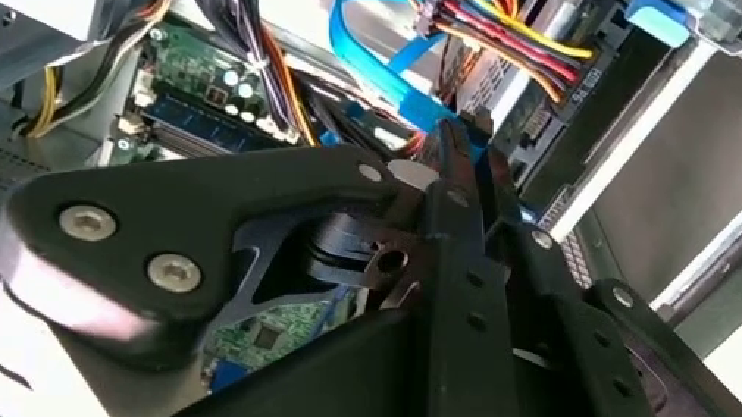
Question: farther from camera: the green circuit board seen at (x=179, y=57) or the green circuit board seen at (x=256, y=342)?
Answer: green circuit board seen at (x=256, y=342)

